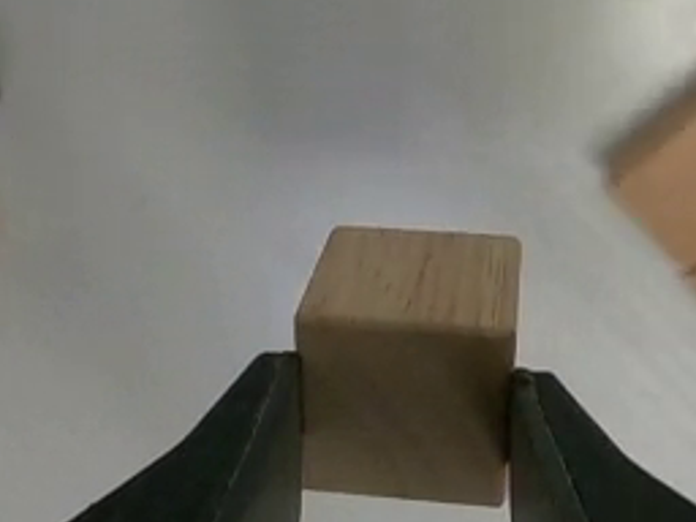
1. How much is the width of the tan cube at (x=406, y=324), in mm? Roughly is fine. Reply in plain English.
Probably around 27 mm.
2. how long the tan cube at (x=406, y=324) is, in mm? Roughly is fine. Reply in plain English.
I'd put the tan cube at (x=406, y=324) at 39 mm.
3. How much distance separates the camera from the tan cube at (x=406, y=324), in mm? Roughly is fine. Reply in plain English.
Depth: 139 mm.
